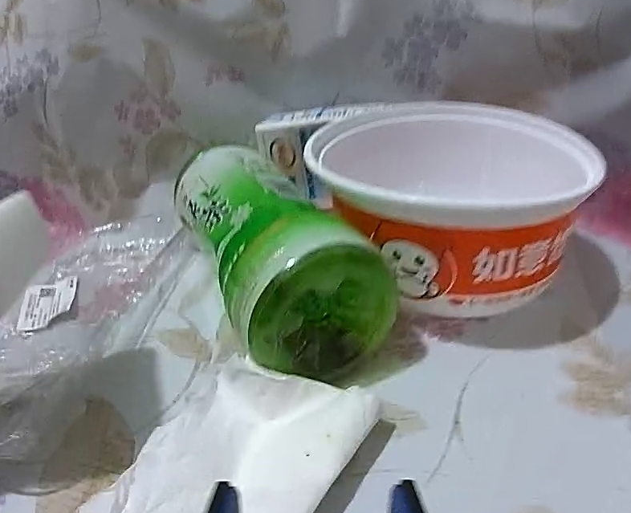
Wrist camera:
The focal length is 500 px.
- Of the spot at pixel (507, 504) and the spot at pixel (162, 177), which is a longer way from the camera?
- That would be the spot at pixel (162, 177).
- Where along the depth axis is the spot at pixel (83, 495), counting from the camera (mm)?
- About 165 mm from the camera.
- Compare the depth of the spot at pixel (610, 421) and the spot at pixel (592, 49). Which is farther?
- The spot at pixel (592, 49) is farther.
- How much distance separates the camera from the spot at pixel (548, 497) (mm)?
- It's about 142 mm away.
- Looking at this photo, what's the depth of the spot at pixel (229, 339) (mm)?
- I'd say 239 mm.
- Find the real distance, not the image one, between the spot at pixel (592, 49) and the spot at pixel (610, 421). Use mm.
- Looks like 229 mm.
